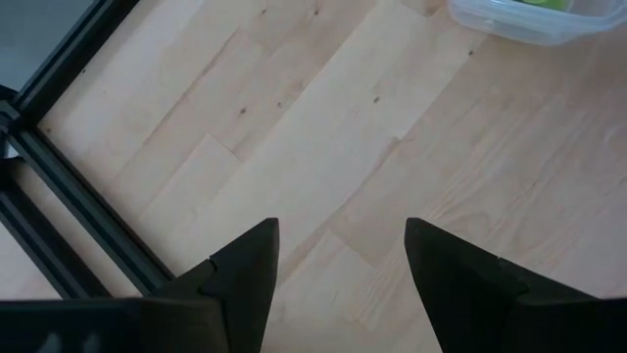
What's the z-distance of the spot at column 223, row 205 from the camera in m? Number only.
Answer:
0.275
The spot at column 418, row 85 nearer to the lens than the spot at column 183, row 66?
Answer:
Yes
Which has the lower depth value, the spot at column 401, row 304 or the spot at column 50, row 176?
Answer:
spot at column 401, row 304
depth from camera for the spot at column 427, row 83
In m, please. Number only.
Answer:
0.258
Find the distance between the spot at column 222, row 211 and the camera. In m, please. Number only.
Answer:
0.275
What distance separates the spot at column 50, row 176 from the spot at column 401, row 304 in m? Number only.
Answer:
0.328
